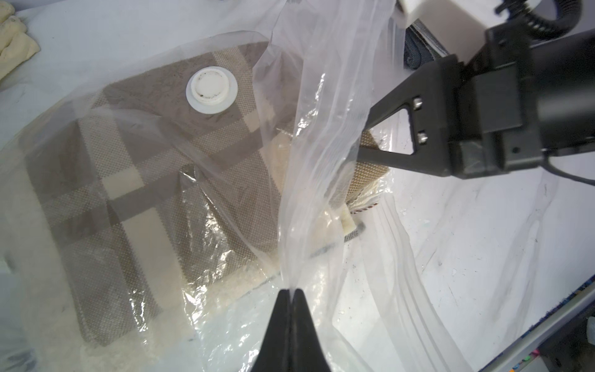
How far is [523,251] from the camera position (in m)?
0.324

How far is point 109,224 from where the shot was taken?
179mm

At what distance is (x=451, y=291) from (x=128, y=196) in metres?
0.411

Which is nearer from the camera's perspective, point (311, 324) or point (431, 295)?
point (311, 324)

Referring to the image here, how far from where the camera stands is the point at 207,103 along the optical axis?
0.230m

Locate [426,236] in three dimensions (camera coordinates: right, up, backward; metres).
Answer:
(0.197, -0.076, -0.309)

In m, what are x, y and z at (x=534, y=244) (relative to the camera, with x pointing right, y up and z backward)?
(0.380, -0.092, -0.328)

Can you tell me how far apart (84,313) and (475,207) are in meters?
0.484

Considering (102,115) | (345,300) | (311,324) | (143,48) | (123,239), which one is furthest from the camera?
(143,48)

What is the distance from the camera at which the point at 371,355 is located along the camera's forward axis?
26.6cm

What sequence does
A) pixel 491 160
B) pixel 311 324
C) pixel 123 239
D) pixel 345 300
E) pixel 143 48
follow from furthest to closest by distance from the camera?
pixel 143 48 → pixel 345 300 → pixel 123 239 → pixel 491 160 → pixel 311 324

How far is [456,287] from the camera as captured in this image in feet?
0.982

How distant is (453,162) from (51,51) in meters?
0.518

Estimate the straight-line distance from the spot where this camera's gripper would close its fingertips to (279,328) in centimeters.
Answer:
2.6

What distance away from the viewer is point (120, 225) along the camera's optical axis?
178mm

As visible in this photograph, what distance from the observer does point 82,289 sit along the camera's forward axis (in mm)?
161

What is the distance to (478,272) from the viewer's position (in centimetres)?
30.8

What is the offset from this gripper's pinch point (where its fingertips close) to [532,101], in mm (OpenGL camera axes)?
(124, 90, -12)

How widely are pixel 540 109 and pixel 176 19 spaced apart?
1.483ft

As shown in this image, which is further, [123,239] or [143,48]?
[143,48]

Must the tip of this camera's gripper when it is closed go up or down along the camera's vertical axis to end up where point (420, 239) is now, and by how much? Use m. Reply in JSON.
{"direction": "down", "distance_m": 0.029}

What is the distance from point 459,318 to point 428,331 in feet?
0.168

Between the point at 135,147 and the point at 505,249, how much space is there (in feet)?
1.672

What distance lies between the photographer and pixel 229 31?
1.138ft

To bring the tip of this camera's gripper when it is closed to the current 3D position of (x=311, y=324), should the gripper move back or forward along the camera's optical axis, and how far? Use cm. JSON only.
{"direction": "back", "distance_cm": 2.3}

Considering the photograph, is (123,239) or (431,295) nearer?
(123,239)

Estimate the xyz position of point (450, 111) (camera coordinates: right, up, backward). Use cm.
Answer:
(9.7, 4.1, -12.8)
